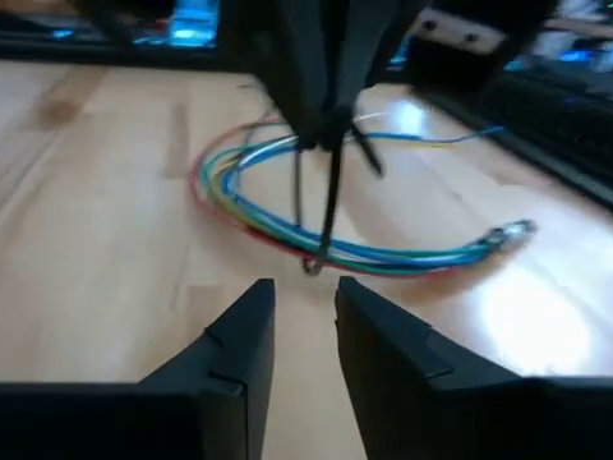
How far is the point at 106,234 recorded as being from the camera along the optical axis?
0.20 m

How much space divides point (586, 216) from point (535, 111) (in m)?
0.18

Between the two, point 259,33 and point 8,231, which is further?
point 8,231

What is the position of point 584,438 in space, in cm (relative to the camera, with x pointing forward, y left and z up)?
(3.8, -2.4, -1.8)

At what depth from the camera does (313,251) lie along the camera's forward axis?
0.19m

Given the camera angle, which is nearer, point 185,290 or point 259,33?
point 259,33

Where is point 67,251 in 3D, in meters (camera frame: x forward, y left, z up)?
(0.187, 0.113, -0.010)

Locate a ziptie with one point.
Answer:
(331, 205)

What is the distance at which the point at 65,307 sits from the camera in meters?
0.16

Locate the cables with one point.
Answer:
[345, 243]

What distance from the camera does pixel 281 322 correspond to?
0.17 metres

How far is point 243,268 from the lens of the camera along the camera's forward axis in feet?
0.64

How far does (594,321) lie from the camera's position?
7.61 inches

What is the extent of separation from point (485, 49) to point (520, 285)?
11.2 cm

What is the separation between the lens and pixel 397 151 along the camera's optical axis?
14.24 inches

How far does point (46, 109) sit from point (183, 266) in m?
0.25

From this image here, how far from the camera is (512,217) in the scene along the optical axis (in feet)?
0.91

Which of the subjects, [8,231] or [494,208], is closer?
[8,231]

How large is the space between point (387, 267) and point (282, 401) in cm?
8.2
